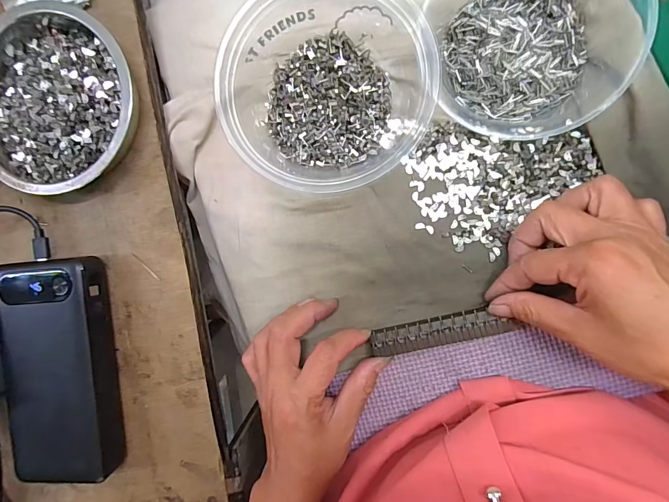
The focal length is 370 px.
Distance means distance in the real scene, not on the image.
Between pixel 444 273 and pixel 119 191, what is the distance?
0.243m

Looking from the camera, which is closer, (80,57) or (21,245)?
(80,57)

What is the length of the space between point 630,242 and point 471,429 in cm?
13.7

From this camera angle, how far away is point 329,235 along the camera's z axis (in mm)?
277

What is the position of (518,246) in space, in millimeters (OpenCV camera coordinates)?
(121, -4, 251)

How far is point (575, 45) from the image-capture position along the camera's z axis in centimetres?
24.1

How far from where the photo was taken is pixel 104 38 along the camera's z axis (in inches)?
8.90

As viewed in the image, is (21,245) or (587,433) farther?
(21,245)

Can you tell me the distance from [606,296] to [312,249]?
177mm

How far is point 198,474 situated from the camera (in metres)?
0.280

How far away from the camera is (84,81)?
228 mm

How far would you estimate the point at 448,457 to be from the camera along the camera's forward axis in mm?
234

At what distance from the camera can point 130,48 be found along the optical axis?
25.4cm

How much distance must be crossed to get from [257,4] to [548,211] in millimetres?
218

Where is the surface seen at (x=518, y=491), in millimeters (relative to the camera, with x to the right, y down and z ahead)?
(99, 130, 214)

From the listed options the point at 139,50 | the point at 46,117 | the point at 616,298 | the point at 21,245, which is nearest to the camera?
the point at 616,298

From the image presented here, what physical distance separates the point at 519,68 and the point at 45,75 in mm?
309

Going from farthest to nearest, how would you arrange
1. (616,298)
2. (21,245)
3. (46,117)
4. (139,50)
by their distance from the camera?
(21,245)
(139,50)
(46,117)
(616,298)

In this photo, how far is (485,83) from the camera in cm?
25.2

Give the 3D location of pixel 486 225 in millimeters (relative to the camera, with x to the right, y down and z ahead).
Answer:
(107, -18, 267)

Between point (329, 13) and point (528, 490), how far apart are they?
33.5cm

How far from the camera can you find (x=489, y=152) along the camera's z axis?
25.9 cm
